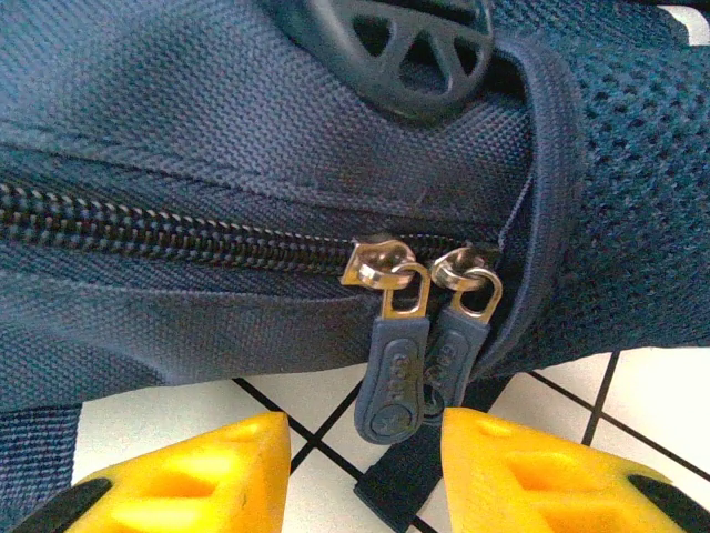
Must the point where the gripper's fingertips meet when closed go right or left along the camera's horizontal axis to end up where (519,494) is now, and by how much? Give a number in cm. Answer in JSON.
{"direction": "right", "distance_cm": 2.0}

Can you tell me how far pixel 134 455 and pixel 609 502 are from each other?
7.01 inches

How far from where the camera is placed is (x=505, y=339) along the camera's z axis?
3.69 inches

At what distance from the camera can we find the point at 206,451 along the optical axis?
0.237 ft

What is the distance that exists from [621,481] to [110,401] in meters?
0.199

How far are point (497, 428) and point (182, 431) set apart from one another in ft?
0.501

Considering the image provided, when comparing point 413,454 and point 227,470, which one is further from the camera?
point 413,454

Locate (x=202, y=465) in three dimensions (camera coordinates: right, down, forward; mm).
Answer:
(-25, 32, 71)

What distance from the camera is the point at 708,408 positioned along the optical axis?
0.227 meters

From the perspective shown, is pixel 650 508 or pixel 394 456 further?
pixel 394 456

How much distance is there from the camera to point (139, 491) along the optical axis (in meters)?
0.061

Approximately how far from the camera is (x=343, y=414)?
0.659 ft

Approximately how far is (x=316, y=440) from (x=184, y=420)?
5.9 cm

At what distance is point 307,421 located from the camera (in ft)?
0.646

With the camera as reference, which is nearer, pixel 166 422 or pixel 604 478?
pixel 604 478

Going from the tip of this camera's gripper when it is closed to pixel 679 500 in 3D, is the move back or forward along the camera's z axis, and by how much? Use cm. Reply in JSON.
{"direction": "back", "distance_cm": 3.7}

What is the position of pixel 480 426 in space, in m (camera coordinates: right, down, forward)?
(0.023, 0.028, 0.079)

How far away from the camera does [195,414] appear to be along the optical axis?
0.193 m

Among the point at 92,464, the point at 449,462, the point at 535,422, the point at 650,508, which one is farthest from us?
the point at 535,422

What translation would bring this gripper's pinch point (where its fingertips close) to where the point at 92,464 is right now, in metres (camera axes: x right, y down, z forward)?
(-0.107, 0.043, 0.080)

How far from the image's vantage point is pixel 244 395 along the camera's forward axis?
20.2cm

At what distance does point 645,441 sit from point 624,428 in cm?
1.0

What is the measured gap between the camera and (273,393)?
205 mm

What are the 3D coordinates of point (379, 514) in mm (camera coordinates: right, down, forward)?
(10, 96, 171)

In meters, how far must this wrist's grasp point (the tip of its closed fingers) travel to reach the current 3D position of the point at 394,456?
0.107

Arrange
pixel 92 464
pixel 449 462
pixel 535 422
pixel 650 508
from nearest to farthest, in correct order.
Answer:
pixel 650 508
pixel 449 462
pixel 92 464
pixel 535 422

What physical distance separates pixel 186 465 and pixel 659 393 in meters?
0.250
